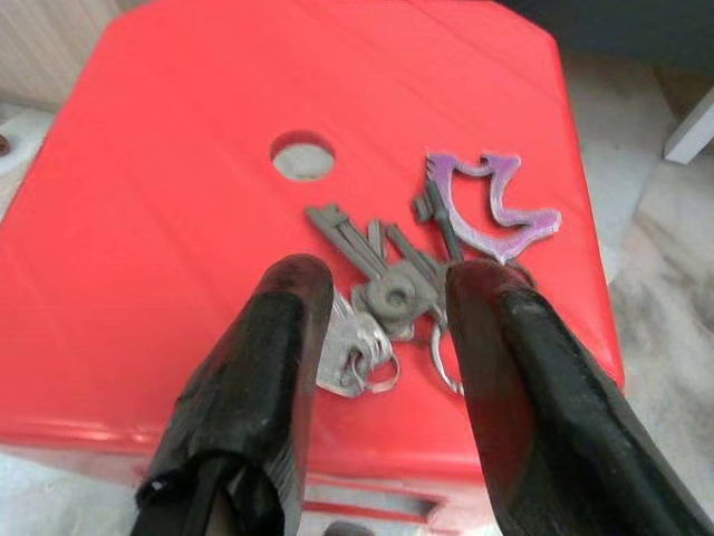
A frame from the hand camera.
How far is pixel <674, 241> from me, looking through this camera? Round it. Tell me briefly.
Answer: Around 71 cm.
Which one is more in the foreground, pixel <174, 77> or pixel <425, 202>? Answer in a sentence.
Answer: Pixel <425, 202> is nearer the lens.
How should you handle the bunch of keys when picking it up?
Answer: Grip the bunch firmly around its thicker middle so that loose keys don't slip out or snag.
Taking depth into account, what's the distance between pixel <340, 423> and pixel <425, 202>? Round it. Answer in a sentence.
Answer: They're about 9 cm apart.
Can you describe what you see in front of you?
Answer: A bunch of metal keys with a purple, outlined charm lies on a bright red stool-like surface that has a round hole in it. Two dark gripper fingers reach in from the bottom of the view, on either side of the keys. A pale, marbled floor shows around the red surface.
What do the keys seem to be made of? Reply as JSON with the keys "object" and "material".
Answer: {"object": "keys", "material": "metal"}
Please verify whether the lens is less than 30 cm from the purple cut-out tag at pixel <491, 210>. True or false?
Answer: True
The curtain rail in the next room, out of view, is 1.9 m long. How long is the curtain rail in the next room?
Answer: It is 1.9 m long.
